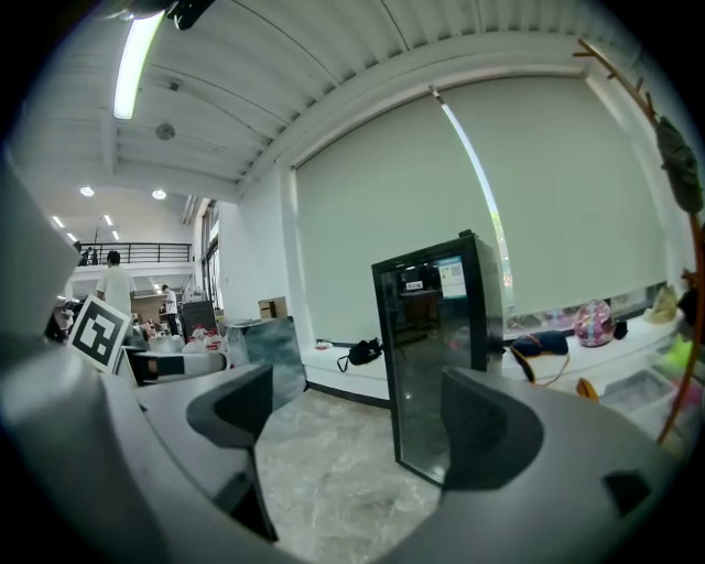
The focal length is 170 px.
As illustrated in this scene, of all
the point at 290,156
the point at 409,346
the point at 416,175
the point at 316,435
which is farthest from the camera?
the point at 290,156

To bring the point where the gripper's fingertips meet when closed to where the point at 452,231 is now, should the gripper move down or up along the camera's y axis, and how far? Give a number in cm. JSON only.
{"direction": "up", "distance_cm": 41.3}

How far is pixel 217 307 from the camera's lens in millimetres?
3757

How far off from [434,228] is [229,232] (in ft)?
10.055

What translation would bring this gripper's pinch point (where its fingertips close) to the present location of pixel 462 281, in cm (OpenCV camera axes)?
(28.6, -6.2, 28.0)

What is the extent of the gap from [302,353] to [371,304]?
88.1cm

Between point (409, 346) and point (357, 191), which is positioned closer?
point (409, 346)

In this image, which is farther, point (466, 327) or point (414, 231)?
point (414, 231)

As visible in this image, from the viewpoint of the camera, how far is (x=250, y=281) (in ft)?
6.609

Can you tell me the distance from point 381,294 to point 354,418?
1.079 meters

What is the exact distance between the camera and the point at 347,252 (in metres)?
1.445

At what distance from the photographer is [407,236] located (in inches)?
46.14

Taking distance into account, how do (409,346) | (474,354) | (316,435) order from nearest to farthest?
(474,354), (409,346), (316,435)

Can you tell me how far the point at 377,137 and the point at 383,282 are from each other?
1450mm

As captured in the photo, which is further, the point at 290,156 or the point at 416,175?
the point at 290,156

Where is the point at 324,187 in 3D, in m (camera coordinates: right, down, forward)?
(-0.303, -0.984, 1.534)

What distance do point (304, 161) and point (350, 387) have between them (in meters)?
2.435

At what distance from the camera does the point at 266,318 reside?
1.607 m

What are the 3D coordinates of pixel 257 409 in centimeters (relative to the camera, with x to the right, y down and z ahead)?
(-4.5, 5.8, 6.0)

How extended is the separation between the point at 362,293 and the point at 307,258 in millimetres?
724

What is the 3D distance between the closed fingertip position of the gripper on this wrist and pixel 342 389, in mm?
1512

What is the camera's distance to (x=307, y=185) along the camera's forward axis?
1.653m

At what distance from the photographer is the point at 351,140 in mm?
1332

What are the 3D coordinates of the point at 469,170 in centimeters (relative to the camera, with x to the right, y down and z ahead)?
(80.4, -79.9, 88.4)

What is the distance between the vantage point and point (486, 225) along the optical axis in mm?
885

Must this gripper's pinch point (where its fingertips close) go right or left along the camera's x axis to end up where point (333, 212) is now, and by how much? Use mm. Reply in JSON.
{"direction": "left", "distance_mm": 193}

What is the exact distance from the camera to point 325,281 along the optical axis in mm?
1596
